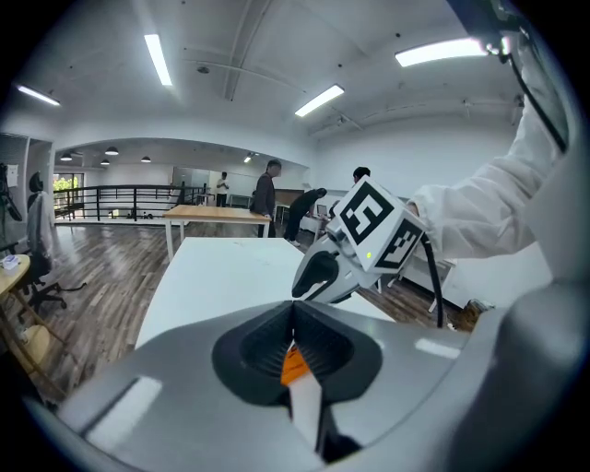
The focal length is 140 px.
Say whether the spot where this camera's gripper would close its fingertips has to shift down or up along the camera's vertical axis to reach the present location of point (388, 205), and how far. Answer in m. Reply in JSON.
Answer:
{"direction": "up", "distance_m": 0.078}

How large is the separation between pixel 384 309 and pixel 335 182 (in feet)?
9.189

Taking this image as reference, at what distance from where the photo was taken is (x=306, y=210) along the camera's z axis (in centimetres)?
264.0

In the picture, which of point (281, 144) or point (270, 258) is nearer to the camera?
point (270, 258)

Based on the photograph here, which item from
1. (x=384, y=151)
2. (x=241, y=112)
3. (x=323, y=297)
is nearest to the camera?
(x=323, y=297)

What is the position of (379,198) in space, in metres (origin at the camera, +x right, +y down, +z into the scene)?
(0.077, -0.032, 0.107)

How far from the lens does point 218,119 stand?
231.4cm

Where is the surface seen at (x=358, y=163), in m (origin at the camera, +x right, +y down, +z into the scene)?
(1.430, -1.520, 2.569)

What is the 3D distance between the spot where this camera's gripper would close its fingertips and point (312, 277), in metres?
0.102

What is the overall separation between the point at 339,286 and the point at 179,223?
12.221ft

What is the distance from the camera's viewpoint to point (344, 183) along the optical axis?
2908mm

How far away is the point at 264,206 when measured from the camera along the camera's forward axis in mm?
1690

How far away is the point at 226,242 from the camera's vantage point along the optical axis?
67.3 cm

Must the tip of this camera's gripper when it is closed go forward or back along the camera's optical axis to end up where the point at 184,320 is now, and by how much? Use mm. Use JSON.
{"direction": "forward", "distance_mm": 119}

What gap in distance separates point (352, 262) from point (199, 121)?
12.395 ft

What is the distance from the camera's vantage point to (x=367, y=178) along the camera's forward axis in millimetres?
119

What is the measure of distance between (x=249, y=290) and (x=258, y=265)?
5.79 inches

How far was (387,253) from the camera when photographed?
0.106 meters

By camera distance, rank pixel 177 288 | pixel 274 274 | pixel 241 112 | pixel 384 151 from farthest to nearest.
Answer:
pixel 241 112 > pixel 384 151 > pixel 274 274 > pixel 177 288

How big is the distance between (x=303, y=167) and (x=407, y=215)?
425.2cm

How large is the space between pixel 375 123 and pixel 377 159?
81.6cm

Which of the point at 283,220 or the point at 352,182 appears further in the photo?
the point at 283,220

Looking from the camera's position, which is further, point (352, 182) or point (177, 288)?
point (352, 182)

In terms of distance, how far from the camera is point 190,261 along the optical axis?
1.474 feet

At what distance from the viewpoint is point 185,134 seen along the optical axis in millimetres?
2118

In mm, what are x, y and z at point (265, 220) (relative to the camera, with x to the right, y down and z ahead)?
(-288, -167, 1555)

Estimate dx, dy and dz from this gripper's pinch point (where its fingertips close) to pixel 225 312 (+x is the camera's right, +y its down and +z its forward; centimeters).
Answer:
(-16.1, 12.7, 17.5)
